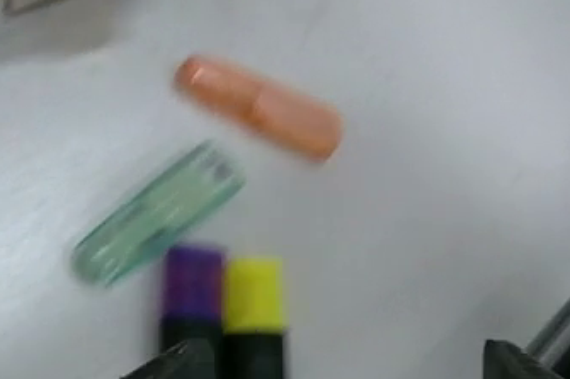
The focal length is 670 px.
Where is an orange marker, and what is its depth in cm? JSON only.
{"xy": [283, 114], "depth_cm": 33.2}
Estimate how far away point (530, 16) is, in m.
0.51
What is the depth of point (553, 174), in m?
0.46
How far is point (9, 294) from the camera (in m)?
0.25
